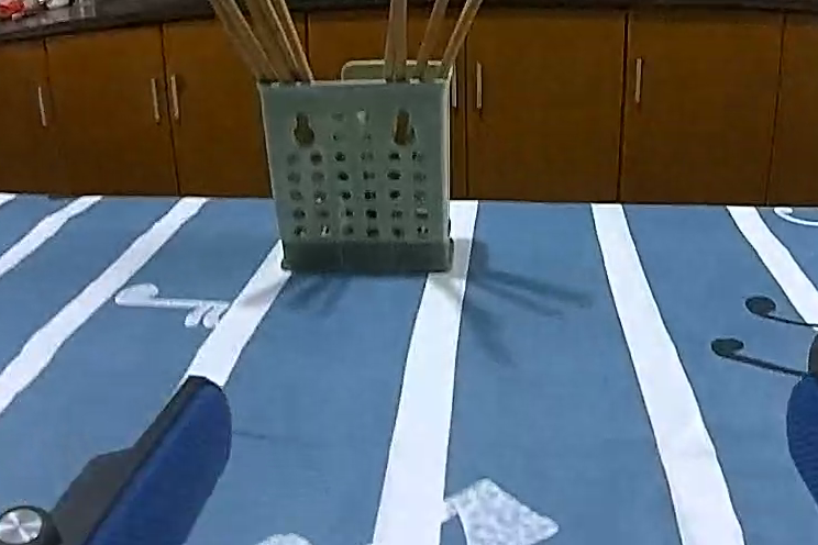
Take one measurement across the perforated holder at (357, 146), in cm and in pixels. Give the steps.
Actual span ~ 13.1 cm
Opposite edges: (269, 168), (449, 165)
Span in pixels = sqrt((449 - 269)**2 + (168 - 165)**2) = 180 px
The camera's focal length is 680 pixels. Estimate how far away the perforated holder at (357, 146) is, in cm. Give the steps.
Depth = focal length * actual span / span in pixels = 680 * 13.1 / 180 = 49.5 cm
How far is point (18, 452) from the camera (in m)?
0.274
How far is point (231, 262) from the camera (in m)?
0.505
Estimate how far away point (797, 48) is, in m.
1.630
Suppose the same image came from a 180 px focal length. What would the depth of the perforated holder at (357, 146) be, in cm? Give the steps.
Depth = focal length * actual span / span in pixels = 180 * 13.1 / 180 = 13.1 cm
